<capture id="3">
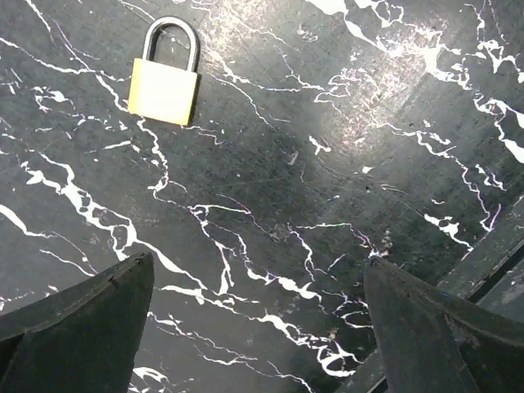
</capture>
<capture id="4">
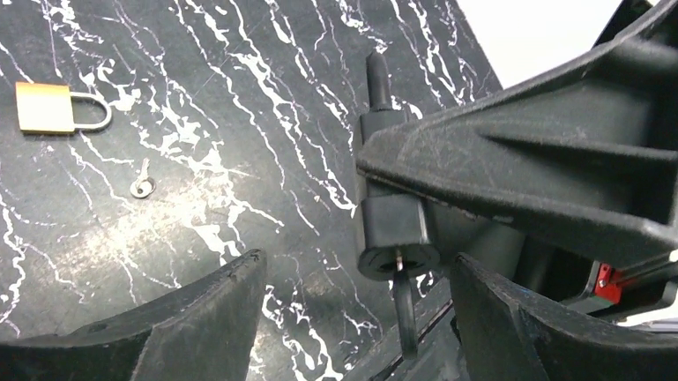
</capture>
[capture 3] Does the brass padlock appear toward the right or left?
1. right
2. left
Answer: 2. left
